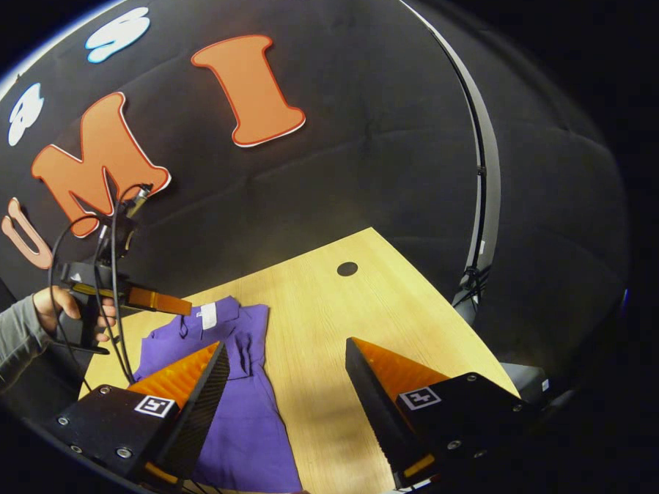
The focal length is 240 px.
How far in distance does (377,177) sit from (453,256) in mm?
449

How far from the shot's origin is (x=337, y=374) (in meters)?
0.354

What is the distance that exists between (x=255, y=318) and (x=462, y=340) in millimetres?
450

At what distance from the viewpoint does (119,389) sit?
0.163 feet

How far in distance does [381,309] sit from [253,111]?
0.525 metres

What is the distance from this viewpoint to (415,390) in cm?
7.7

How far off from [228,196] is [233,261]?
0.754 feet

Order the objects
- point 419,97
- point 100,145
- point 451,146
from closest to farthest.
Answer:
1. point 100,145
2. point 419,97
3. point 451,146

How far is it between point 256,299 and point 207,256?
191mm

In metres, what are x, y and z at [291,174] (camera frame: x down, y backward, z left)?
(-0.190, -0.520, 0.082)

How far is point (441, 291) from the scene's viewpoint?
36.55 inches

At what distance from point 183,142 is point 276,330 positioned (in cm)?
49.7

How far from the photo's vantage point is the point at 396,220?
707 millimetres

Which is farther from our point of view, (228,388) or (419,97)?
(419,97)

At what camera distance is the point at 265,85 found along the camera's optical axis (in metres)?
0.358

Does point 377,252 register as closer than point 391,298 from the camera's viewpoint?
No

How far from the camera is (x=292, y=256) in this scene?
27.77 inches

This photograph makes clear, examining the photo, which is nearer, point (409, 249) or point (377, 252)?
point (377, 252)

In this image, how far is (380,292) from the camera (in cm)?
51.4

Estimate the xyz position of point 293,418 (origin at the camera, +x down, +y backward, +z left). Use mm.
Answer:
(312, -282, 37)

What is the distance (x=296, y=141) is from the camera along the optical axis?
470mm

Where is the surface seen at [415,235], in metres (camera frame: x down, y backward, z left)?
(-0.041, -0.739, -0.282)

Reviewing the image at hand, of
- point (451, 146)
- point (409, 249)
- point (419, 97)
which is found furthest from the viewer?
point (409, 249)
